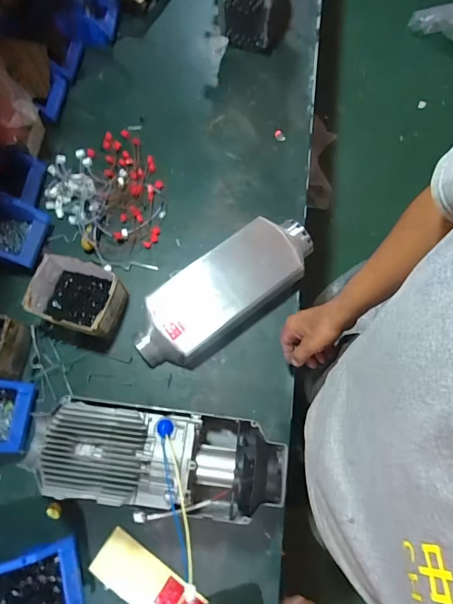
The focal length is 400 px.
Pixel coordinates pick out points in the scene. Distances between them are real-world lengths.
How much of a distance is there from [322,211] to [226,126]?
2.793ft

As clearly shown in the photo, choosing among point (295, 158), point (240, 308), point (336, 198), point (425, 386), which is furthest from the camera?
point (336, 198)

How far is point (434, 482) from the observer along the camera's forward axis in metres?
0.223

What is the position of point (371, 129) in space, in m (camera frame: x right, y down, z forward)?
(0.653, -0.784, 1.782)

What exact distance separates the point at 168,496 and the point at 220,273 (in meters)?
0.370

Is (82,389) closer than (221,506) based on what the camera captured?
No

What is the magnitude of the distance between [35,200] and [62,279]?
191 millimetres

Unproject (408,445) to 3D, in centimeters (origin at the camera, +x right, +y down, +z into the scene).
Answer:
(11.2, 8.8, 24.8)

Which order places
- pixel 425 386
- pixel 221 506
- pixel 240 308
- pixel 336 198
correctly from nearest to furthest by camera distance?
pixel 425 386 < pixel 221 506 < pixel 240 308 < pixel 336 198

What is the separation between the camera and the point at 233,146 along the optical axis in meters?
0.893

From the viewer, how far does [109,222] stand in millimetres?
829

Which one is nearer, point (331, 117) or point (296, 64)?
point (296, 64)

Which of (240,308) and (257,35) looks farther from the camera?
(257,35)

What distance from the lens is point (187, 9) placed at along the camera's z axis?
100.7 cm

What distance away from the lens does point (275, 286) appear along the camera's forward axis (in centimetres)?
74.0

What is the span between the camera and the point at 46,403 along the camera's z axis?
2.424ft

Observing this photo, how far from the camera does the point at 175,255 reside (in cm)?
82.0

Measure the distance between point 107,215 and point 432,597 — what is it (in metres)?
0.781

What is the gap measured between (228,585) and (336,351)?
1.360ft

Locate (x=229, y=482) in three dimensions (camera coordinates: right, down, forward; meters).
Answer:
(0.004, 0.257, 0.576)

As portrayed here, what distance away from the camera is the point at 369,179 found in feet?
5.567

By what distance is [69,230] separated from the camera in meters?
0.827

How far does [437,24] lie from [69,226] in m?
1.957
